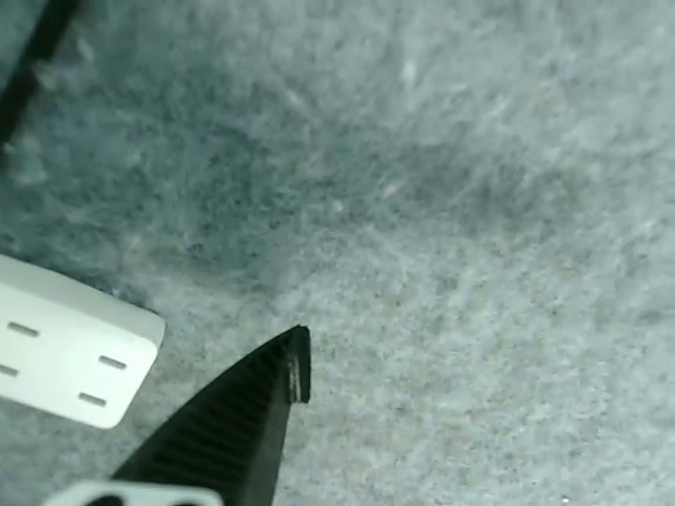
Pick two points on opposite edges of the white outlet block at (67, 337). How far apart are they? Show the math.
Actual size: about 3.3 cm
Endpoints: (44, 409), (85, 285)
Size in the image = sqrt((85 - 44)^2 + (409 - 285)^2) = 131 px
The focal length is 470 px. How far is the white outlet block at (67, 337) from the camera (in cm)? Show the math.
Distance = focal length * actual size / size in the image = 470 * 3.3 / 131 = 11.8 cm
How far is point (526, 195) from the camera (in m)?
0.126
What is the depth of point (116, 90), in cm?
11.5
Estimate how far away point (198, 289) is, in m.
0.134
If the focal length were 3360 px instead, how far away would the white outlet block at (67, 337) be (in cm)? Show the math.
Distance = focal length * actual size / size in the image = 3360 * 3.3 / 131 = 84.6 cm
